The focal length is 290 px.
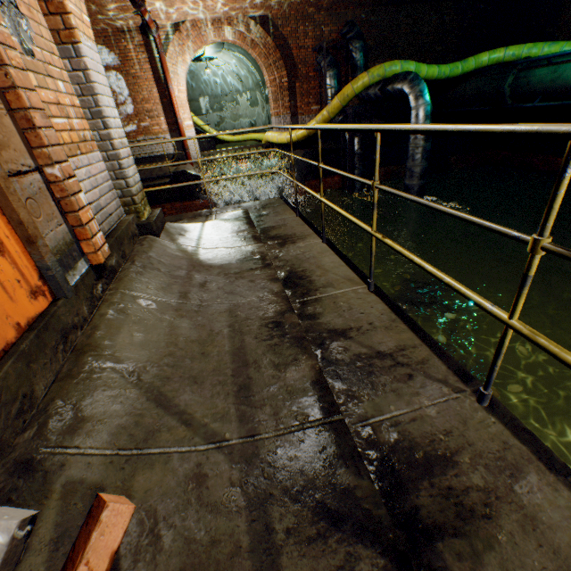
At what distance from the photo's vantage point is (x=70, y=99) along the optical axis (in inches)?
97.1

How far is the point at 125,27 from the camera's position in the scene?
9.19 m

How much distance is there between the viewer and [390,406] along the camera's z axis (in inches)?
62.6

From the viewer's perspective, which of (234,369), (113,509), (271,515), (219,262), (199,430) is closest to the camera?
(113,509)

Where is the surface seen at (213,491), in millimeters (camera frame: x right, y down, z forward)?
(-293, 838, 1163)

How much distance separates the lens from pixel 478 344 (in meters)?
8.95

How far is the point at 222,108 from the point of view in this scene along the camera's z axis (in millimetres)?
18750

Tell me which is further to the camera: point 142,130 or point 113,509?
point 142,130

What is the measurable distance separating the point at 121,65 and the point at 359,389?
12782 mm

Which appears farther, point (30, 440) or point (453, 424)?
point (453, 424)

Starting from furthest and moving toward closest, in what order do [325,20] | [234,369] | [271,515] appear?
[325,20]
[234,369]
[271,515]

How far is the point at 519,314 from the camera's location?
9.50 metres

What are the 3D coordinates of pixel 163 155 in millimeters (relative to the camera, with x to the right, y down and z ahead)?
(-4726, -5037, 11078)

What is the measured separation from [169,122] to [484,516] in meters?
12.9

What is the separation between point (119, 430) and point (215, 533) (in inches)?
23.8

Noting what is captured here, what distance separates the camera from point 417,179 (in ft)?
27.6

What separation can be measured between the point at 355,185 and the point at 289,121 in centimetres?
405

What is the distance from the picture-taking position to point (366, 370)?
1823mm

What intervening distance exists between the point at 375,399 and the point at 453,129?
1.44m

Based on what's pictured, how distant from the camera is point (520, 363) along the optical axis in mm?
8125

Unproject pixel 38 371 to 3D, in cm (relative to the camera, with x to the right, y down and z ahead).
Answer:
(-115, 40, 133)

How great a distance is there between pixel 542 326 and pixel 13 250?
12095 millimetres

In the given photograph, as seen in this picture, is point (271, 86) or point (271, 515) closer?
point (271, 515)
